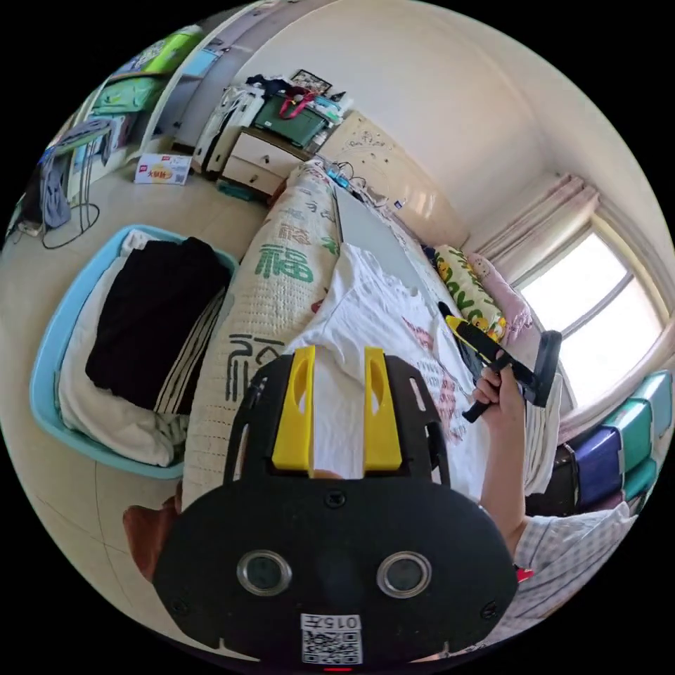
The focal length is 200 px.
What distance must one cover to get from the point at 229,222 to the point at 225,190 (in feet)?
1.638

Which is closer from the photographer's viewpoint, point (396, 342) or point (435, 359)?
point (396, 342)

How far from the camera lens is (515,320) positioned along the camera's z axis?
1.367m

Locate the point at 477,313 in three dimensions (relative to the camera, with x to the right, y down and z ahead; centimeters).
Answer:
(118.1, -25.3, 143.1)

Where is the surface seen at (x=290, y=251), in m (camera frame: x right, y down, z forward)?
(-0.103, -0.195, 0.385)

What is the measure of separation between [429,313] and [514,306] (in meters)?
1.404

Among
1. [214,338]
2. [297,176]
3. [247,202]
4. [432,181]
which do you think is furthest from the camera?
[432,181]

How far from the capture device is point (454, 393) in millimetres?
461

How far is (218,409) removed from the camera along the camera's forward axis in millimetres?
171

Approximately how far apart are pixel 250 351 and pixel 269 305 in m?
0.086

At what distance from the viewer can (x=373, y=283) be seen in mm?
460

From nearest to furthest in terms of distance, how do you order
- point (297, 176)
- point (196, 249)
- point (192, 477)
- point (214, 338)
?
point (192, 477) < point (214, 338) < point (196, 249) < point (297, 176)

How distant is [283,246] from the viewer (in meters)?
0.384

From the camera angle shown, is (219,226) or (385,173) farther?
(385,173)

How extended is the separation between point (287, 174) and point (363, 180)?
65.7cm

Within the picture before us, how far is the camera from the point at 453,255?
179.0cm

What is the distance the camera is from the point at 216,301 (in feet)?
1.594

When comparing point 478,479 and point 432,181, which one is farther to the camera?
point 432,181

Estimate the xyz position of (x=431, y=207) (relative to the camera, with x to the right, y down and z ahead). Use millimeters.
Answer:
(1171, -1734, 1994)

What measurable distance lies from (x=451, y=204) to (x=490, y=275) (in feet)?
3.899

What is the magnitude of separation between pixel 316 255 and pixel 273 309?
225mm

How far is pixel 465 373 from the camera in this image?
59.9 centimetres

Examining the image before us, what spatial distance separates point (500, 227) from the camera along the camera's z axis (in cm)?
182.3
